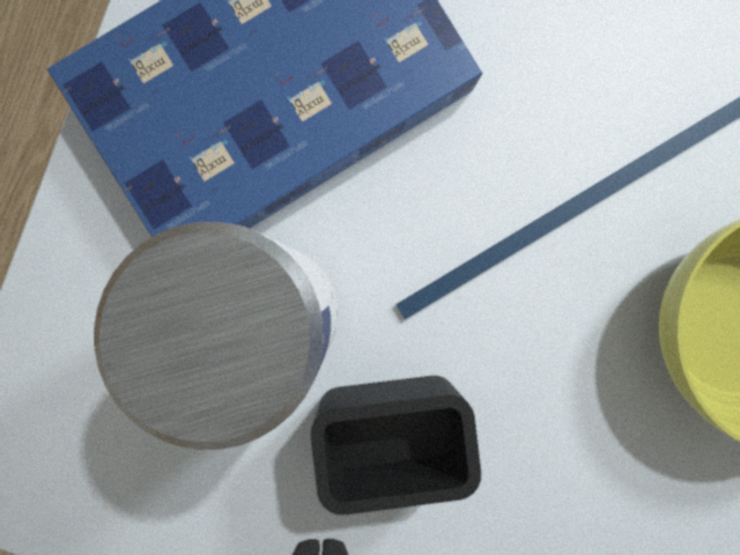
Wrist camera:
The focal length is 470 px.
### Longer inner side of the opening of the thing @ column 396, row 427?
64 mm

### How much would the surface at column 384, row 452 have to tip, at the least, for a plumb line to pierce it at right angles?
0°

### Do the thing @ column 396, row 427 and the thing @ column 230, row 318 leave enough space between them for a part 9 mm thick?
Yes

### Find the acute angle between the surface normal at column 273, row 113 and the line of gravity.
0°

